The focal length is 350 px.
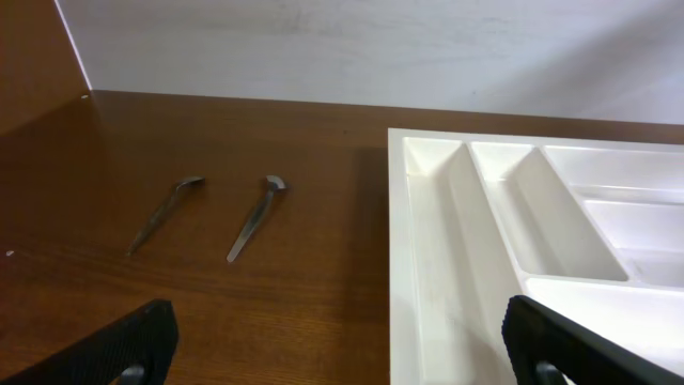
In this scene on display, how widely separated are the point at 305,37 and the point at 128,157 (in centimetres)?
31.7

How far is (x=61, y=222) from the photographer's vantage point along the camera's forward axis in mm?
356

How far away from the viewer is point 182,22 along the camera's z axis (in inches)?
22.17

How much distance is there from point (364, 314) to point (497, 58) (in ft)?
1.526

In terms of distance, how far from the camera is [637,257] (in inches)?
12.75

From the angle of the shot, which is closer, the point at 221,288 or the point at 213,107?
the point at 221,288

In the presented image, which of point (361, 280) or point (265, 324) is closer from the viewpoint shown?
point (265, 324)

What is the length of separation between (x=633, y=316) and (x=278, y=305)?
25.9 centimetres

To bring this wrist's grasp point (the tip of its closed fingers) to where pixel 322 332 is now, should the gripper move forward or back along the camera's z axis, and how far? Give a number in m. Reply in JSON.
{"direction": "forward", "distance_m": 0.167}

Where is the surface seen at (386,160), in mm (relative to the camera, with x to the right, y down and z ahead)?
(56, -43, 462)

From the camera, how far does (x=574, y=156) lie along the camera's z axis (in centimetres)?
38.9

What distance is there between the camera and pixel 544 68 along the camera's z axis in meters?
0.542

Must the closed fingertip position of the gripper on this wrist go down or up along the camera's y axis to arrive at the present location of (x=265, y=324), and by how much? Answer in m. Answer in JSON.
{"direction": "down", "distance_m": 0.067}

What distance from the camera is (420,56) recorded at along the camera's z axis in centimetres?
55.1

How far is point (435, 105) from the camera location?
1.955 feet

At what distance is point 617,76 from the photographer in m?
0.536

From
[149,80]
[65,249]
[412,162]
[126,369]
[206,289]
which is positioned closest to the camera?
[126,369]

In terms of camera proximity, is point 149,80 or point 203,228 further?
point 149,80

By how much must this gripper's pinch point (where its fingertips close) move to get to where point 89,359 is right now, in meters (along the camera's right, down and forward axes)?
(-0.047, -0.003, -0.031)

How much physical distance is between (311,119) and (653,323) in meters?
0.467

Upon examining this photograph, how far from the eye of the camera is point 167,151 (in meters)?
0.476

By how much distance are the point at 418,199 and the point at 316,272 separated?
155 millimetres

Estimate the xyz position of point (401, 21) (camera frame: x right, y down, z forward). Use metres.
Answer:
(0.087, -0.261, 0.525)

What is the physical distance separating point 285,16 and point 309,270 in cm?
41.7

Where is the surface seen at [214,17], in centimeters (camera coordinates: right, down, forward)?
(-20.7, -28.1, 55.1)

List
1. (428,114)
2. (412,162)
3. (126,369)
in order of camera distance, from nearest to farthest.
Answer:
1. (126,369)
2. (412,162)
3. (428,114)

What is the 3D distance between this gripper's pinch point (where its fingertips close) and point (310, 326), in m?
0.186
